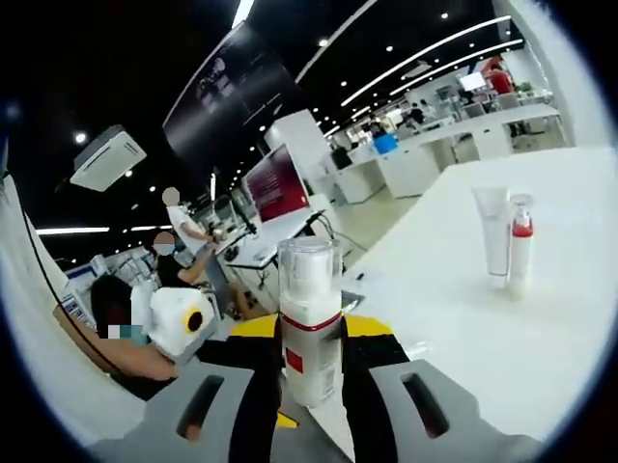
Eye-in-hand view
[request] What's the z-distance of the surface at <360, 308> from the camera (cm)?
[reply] Estimated at 41.7 centimeters.
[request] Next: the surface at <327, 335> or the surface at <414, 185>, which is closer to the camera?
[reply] The surface at <327, 335> is the nearer one.
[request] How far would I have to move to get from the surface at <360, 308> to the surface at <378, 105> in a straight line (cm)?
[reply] About 571.7 centimeters, straight-line.
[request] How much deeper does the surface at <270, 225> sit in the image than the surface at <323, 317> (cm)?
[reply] 66.9 centimeters behind.
